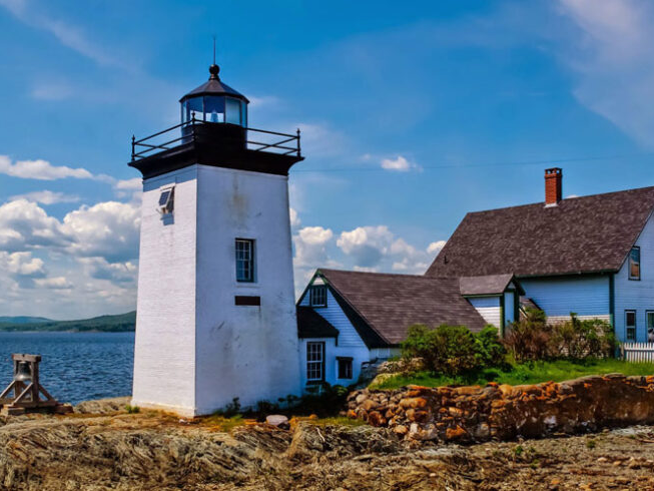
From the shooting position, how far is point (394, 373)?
2020 cm

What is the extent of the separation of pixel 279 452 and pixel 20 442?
5482 mm

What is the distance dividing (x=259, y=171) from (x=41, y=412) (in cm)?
905

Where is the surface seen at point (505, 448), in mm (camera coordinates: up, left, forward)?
(-4838, -4252, 17857)

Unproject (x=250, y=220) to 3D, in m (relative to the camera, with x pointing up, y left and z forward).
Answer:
(0.65, 2.03, 19.95)

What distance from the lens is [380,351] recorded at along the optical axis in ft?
68.5

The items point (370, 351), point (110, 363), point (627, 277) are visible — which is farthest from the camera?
point (110, 363)

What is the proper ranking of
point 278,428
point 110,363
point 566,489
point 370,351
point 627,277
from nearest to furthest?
point 566,489
point 278,428
point 370,351
point 627,277
point 110,363

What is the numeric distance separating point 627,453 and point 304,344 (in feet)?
28.5

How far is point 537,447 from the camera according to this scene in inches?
712

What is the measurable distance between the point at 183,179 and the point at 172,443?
687cm

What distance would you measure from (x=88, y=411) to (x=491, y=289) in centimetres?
1329

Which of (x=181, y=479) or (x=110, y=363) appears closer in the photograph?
(x=181, y=479)

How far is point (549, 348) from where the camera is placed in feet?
75.4

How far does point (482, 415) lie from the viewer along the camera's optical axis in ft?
61.0

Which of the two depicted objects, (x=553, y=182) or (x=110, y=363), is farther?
(x=110, y=363)

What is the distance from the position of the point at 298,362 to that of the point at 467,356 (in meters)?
4.58

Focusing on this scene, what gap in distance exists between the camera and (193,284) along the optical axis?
18.7 metres

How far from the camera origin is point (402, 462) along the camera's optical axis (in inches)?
638

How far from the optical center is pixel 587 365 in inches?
895

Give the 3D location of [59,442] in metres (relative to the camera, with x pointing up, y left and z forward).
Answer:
(-4.18, 5.68, 15.90)

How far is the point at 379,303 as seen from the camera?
2291 centimetres

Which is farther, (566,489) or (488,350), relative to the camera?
(488,350)
